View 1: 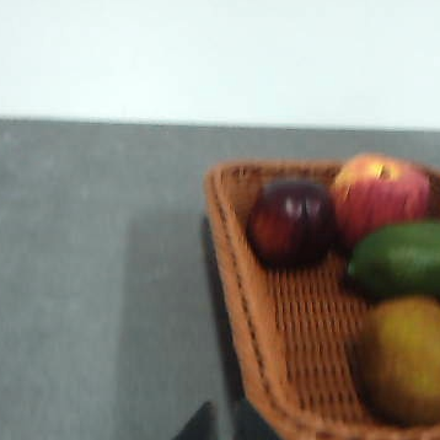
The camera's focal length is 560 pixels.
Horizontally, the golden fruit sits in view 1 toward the right.
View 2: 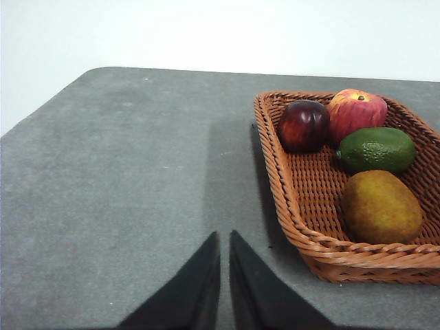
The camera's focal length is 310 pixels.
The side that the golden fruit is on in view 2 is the right.
